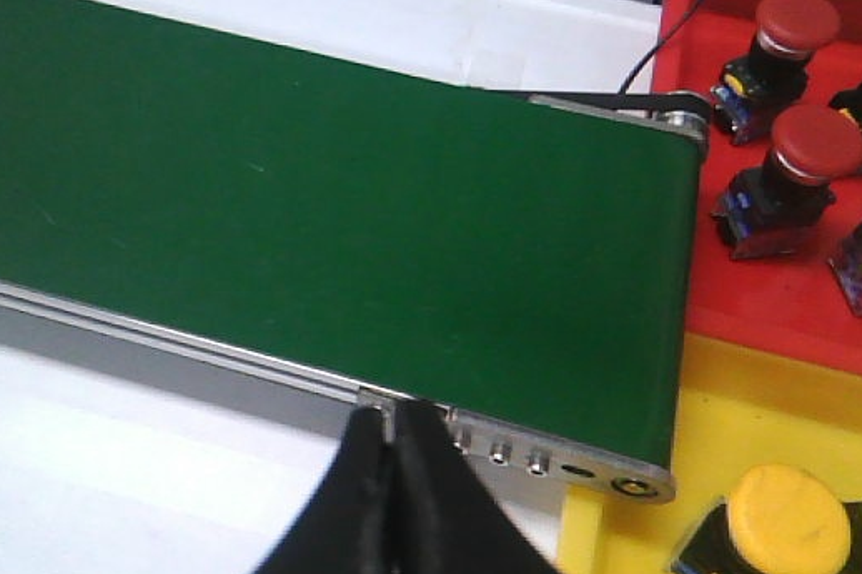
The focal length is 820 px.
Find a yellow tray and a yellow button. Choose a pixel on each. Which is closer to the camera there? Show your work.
Yellow tray: at (754, 406), depth ≈ 36.3 cm
Yellow button: at (787, 526), depth ≈ 26.1 cm
Compare the depths: 26.1 < 36.3
Answer: yellow button
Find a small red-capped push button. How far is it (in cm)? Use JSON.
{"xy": [799, 22], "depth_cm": 38.7}
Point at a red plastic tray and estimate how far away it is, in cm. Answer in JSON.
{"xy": [781, 305], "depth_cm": 39.0}
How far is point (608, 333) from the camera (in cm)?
30.6
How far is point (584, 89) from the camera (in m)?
0.464
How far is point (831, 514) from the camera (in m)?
0.262
